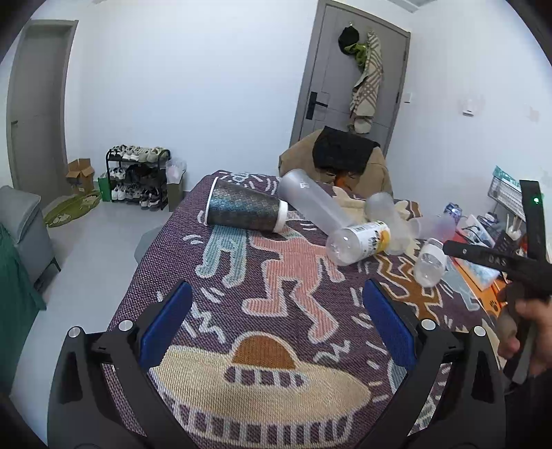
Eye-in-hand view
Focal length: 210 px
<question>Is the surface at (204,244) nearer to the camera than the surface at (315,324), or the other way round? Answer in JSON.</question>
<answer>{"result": "surface at (315,324)"}</answer>
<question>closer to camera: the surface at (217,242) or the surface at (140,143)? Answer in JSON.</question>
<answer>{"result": "surface at (217,242)"}</answer>
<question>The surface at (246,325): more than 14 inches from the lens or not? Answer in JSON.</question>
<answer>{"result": false}</answer>
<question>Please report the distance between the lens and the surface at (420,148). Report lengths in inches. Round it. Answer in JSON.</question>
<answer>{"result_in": 49}</answer>
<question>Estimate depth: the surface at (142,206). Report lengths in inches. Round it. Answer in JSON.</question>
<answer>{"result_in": 64}</answer>
